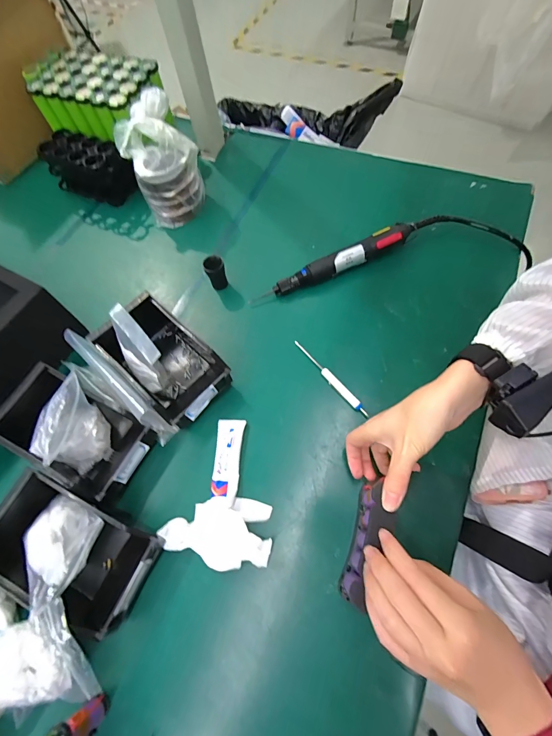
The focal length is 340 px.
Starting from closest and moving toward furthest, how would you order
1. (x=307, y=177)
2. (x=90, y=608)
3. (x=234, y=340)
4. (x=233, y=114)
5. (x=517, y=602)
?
(x=517, y=602), (x=90, y=608), (x=234, y=340), (x=307, y=177), (x=233, y=114)

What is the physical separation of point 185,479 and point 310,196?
55.9cm

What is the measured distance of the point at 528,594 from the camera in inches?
13.51

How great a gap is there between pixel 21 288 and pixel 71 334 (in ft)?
0.29

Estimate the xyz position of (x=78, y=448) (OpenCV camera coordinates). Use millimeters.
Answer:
(-240, 98, 409)

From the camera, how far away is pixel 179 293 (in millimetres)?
575

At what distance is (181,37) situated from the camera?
557 mm

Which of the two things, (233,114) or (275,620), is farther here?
(233,114)

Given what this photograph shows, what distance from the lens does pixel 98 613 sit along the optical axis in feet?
1.26

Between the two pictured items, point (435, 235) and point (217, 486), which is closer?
point (217, 486)

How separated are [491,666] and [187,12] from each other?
0.89 meters

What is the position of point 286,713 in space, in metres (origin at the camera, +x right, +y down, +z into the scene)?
(0.011, 0.353, 0.345)

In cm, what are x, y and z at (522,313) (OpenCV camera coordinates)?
(23.2, -5.1, 31.7)

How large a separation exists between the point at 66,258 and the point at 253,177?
406 mm

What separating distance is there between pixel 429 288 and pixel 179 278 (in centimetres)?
41.9

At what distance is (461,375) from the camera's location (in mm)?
320

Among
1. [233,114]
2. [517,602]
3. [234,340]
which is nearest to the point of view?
[517,602]

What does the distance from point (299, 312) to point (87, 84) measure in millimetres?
571

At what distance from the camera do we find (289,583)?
383 millimetres

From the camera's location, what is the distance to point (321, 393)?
0.47 metres

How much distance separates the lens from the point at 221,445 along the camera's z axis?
0.44m

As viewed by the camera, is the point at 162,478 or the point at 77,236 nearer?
the point at 162,478

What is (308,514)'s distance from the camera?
0.41 meters
